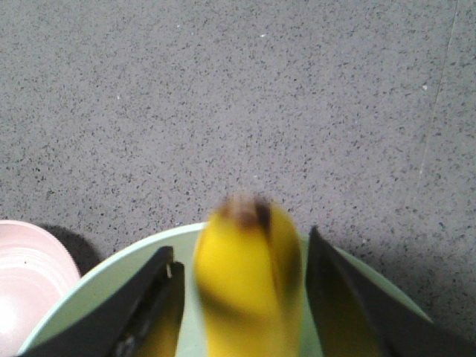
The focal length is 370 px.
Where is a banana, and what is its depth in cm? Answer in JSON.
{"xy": [247, 256], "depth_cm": 10.3}
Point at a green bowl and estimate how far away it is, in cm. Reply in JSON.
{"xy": [108, 277], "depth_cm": 17.1}
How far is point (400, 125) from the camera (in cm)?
27.4
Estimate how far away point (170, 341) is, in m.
0.100
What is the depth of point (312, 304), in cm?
10.8
